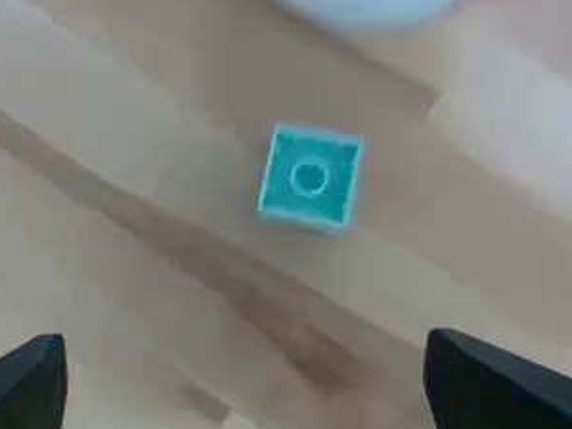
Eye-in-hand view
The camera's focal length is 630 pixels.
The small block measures 32 millimetres across.
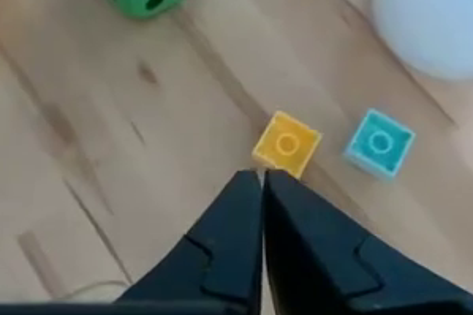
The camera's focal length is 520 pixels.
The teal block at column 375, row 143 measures 33 millimetres across.
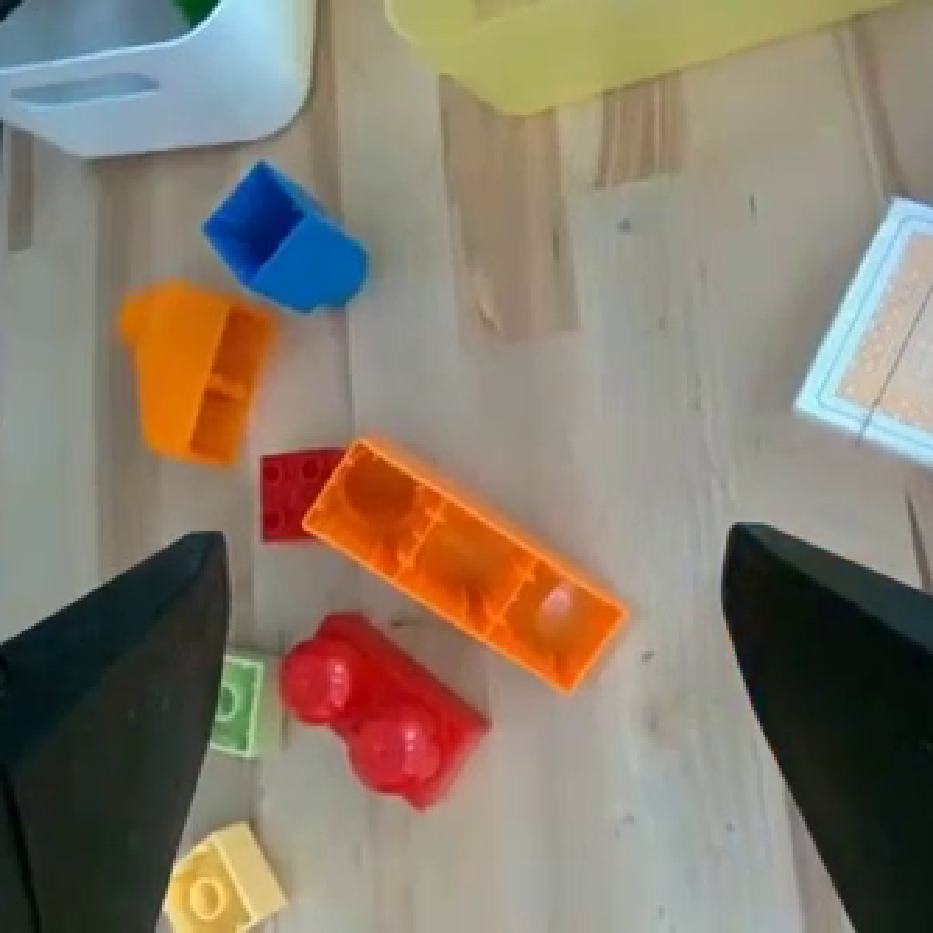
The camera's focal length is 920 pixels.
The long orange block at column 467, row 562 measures 35 millimetres across.
